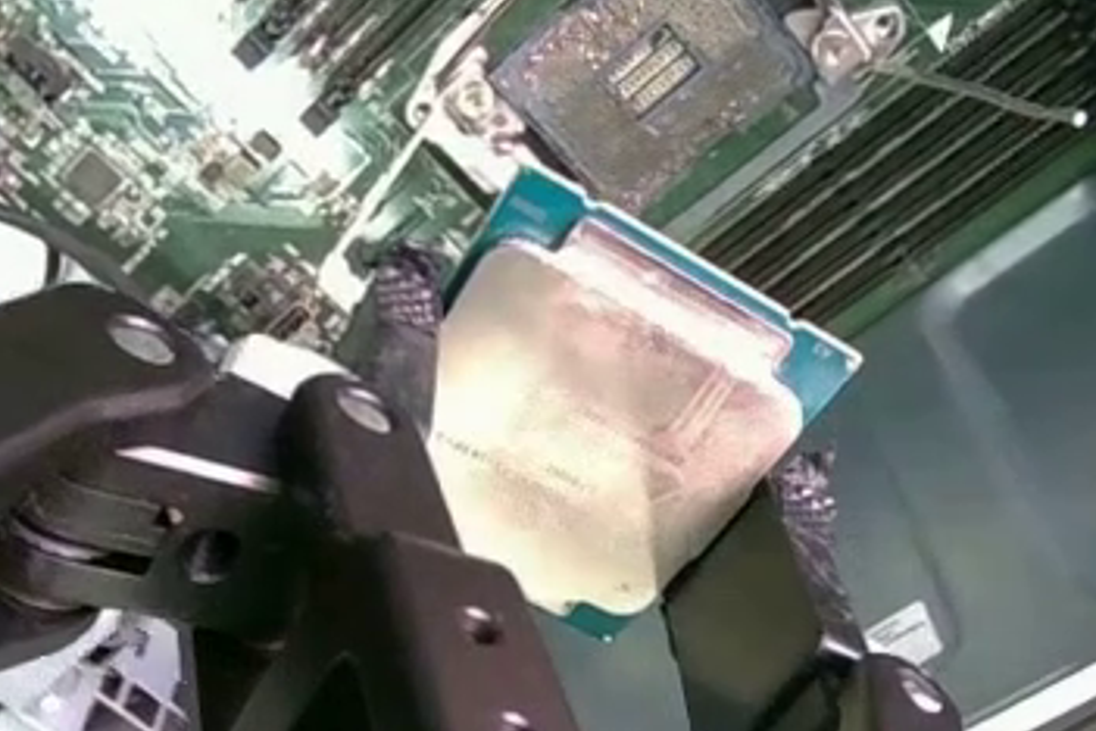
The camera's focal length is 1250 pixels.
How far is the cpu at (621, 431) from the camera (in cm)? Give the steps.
Actual size: about 4.2 cm
Endpoints: (442, 319), (738, 504)
Size in the image = sqrt((738 - 442)^2 + (504 - 319)^2) = 349 px
Distance from the camera = focal length * actual size / size in the image = 1250 * 4.2 / 349 = 15.0 cm
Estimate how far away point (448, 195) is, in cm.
31.2
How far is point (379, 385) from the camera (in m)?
0.125
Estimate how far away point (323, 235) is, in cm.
31.9
